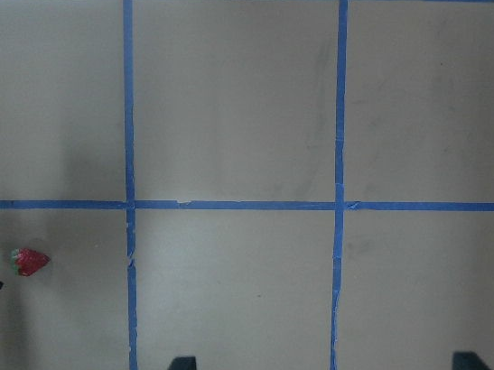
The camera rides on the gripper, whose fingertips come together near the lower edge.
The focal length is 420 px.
If the gripper moves 6.8 inches in the direction it points, is it still short of the red strawberry, or not? Answer: Yes
left or right of the jaws: the red strawberry
Reply in plain English. Answer: Relative to the gripper, the red strawberry is on the left.
